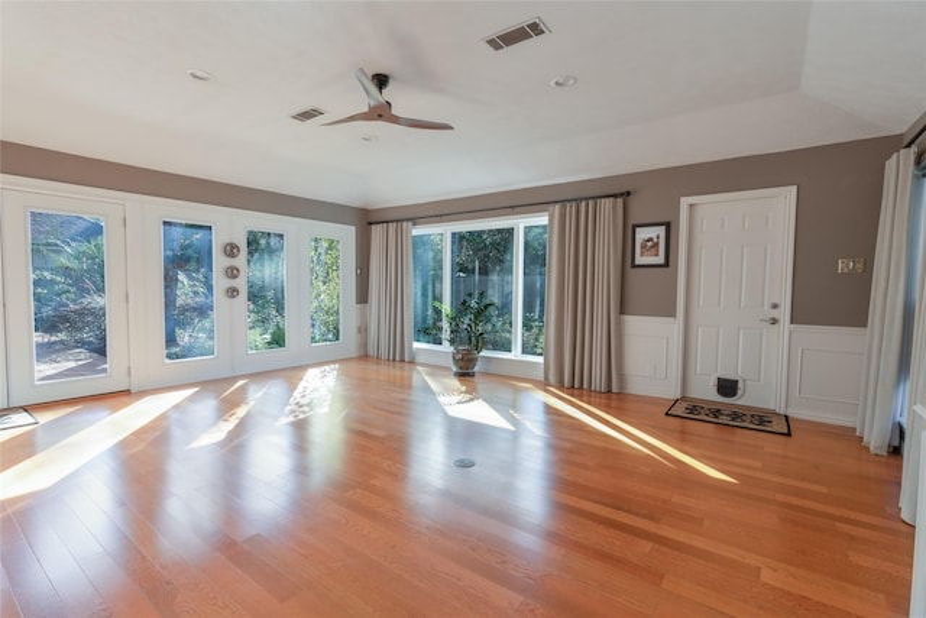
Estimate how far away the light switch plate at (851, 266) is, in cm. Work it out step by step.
Edges: (836, 266), (866, 265)
True size ≈ 26.9 cm
Size in pixels = √((866 − 836)² + (266 − 265)²) = 30 px
Focal length ≈ 440 px
Distance from the camera = focal length × true size / size in pixels = 440 × 26.9 / 30 = 394.5 cm
